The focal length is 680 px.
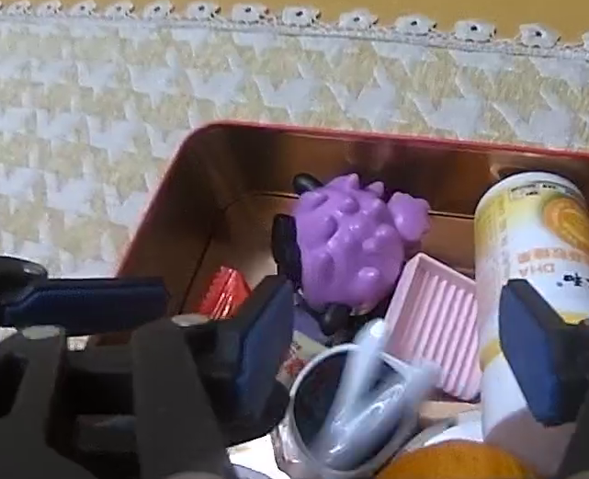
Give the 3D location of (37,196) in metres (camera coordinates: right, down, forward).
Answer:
(-0.147, -0.020, 0.371)

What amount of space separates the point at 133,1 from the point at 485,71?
0.252 meters

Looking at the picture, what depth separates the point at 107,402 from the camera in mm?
93

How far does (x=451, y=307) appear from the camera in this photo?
24.3 cm

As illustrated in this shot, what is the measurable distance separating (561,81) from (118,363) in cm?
29.5

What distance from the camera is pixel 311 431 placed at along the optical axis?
0.227m

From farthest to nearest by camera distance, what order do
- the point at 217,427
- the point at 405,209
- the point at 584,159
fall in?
the point at 405,209 → the point at 584,159 → the point at 217,427

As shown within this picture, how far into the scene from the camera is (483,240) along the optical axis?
231 mm

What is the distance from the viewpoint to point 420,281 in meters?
0.247

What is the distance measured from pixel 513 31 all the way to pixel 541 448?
24.8cm

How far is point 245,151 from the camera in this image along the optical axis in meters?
0.283

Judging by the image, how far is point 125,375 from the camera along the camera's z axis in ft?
0.300

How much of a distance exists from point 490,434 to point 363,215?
97mm

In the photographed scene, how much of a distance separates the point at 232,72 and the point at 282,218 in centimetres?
15.2

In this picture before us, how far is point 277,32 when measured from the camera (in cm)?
39.2

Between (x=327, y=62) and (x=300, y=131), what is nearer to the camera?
(x=300, y=131)

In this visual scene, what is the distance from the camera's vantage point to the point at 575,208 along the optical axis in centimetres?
22.7

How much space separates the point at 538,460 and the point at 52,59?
15.46 inches

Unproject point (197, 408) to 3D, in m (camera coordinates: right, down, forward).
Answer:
(-0.012, 0.020, 0.077)

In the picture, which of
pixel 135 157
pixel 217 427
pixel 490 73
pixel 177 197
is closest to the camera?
pixel 217 427

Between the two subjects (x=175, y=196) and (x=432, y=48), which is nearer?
(x=175, y=196)

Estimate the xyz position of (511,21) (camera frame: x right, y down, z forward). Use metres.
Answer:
(0.119, -0.120, 0.352)

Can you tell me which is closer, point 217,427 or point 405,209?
point 217,427
